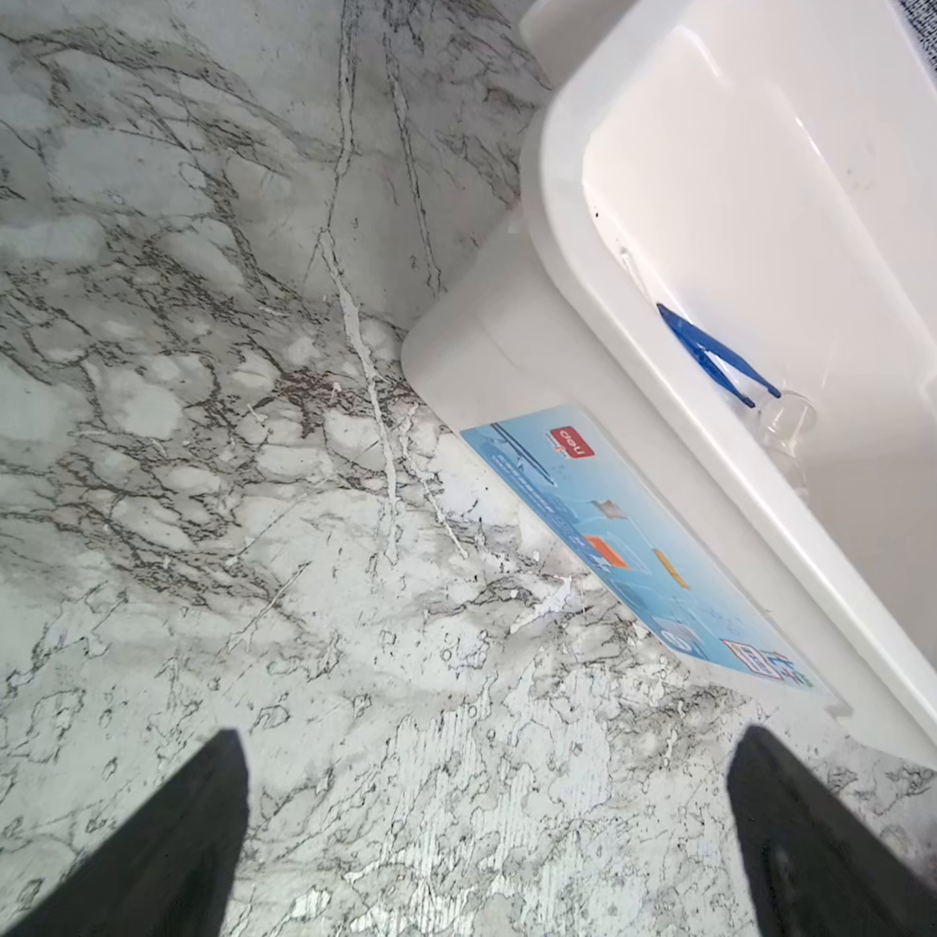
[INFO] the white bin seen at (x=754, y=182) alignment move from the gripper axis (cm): 15.5 to the right / 5.9 up
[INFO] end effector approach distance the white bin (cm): 28.8
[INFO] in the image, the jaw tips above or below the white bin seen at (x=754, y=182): below
